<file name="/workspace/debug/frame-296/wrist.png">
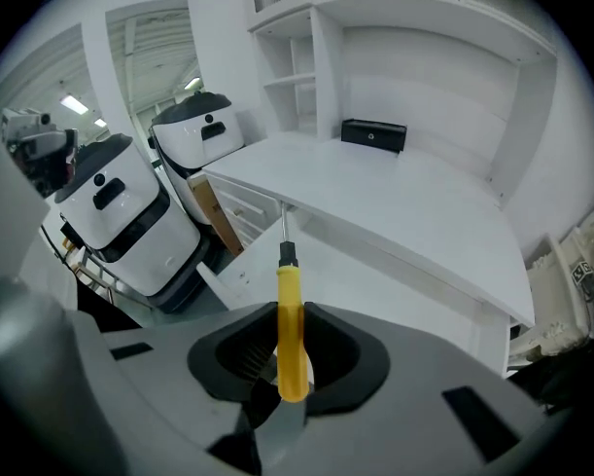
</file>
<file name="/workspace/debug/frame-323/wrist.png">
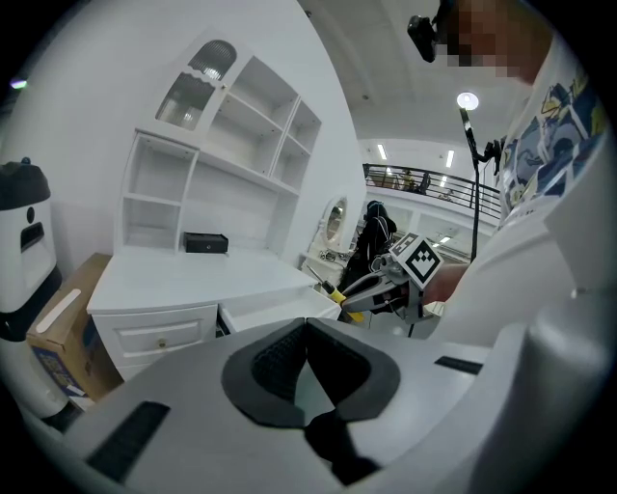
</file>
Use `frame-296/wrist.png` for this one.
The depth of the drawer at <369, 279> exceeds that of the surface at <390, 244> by 8.2 centimetres.
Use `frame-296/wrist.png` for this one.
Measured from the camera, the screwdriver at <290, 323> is 10.2 centimetres away.
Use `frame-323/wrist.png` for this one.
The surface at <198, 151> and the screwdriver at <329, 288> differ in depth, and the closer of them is the screwdriver at <329, 288>.
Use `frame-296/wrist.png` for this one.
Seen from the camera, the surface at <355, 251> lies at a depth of 32.6 centimetres.
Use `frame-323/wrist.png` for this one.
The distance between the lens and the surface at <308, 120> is 91.4 centimetres.
